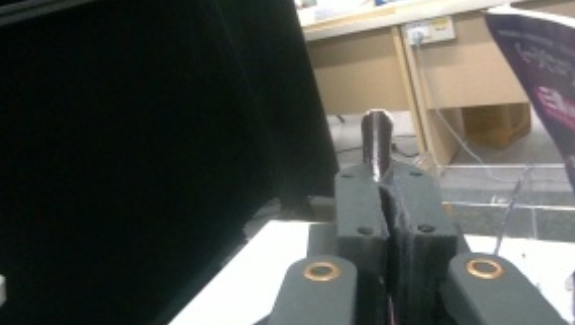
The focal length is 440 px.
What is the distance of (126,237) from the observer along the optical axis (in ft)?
4.50

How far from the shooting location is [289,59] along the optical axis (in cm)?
144.2

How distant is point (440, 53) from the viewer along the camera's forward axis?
5.036 feet

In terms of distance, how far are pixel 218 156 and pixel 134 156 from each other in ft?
1.07

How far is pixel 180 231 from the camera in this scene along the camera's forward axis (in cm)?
152.3

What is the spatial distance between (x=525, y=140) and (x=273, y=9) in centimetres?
126.6

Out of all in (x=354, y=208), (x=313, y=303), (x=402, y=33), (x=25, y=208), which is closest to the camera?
(x=313, y=303)

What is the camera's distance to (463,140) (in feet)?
6.35

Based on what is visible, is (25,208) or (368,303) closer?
(368,303)

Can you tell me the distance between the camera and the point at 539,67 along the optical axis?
23.1cm

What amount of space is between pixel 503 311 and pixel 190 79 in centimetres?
152.2

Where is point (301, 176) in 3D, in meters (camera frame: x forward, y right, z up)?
(1.681, 0.059, -0.054)

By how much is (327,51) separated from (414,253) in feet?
5.86

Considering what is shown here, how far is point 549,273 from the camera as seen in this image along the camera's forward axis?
1.250ft

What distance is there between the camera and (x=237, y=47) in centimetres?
149.4

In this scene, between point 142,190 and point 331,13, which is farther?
point 331,13

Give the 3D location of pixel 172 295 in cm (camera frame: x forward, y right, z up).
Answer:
(150.6, -37.7, -44.5)

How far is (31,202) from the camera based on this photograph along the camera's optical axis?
1179 mm

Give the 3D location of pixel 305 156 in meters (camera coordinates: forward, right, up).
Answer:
(1.618, 0.071, 0.022)

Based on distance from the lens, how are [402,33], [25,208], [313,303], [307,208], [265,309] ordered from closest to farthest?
[313,303] → [265,309] → [25,208] → [402,33] → [307,208]

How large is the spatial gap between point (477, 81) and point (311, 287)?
1.63 metres

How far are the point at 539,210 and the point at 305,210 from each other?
1432mm
